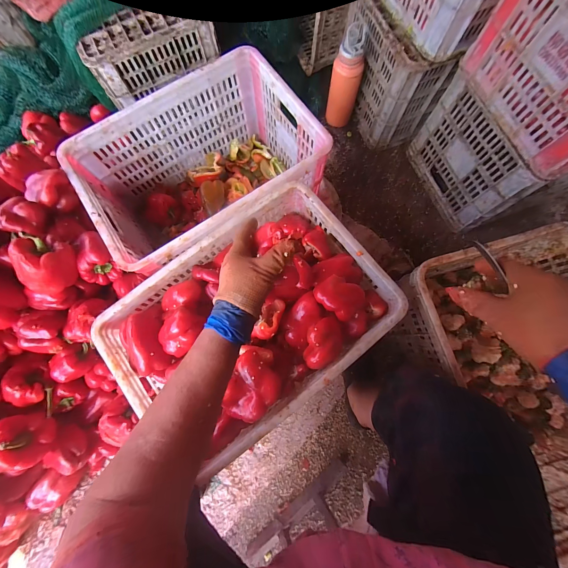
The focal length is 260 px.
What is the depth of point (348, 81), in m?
0.746
